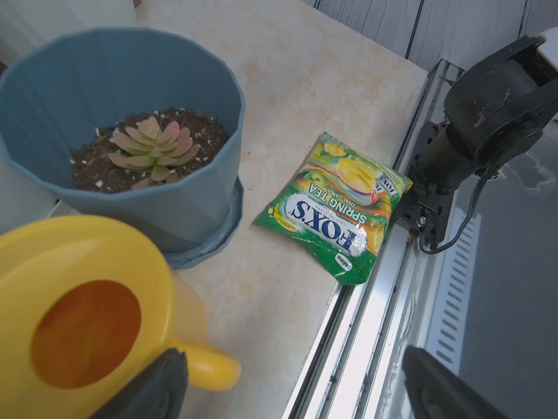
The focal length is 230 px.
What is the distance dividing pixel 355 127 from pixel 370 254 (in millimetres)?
203

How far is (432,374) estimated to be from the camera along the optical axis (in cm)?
7.1

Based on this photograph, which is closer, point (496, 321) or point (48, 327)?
point (48, 327)

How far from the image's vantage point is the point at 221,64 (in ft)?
0.60

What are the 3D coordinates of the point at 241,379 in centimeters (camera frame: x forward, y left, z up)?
(19.6, 3.2, -13.7)

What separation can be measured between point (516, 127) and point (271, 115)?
10.54 inches

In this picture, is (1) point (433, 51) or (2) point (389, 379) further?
(1) point (433, 51)

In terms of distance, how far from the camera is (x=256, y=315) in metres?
0.22

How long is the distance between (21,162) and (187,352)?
0.12 m

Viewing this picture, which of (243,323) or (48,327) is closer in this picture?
(48,327)

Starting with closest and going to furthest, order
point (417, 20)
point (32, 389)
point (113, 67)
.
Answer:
1. point (32, 389)
2. point (113, 67)
3. point (417, 20)

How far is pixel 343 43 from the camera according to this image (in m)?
0.47

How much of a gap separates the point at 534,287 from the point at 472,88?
25.7 centimetres

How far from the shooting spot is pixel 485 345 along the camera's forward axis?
0.24 m

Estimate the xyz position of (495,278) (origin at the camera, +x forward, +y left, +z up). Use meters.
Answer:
(0.281, -0.274, -0.082)

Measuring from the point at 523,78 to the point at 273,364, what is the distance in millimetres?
322

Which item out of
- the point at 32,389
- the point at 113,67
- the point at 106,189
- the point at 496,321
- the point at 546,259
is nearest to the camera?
the point at 32,389

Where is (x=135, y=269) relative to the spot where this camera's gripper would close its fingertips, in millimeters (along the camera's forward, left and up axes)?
(20, 71, 29)

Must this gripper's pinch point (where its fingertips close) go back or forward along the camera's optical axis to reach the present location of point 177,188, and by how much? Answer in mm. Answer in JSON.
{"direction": "forward", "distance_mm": 43}

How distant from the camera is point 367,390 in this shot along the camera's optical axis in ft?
0.67

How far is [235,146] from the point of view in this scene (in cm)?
15.7

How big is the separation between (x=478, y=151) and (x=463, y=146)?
0.118 ft

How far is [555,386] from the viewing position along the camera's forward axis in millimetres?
232

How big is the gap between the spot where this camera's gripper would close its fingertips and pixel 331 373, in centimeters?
15.1

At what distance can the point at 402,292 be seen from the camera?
0.833ft

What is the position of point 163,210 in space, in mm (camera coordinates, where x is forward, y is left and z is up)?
(144, 69, -1)

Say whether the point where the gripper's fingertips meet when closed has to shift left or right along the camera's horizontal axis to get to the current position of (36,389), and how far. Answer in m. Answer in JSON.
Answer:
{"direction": "left", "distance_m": 0.097}
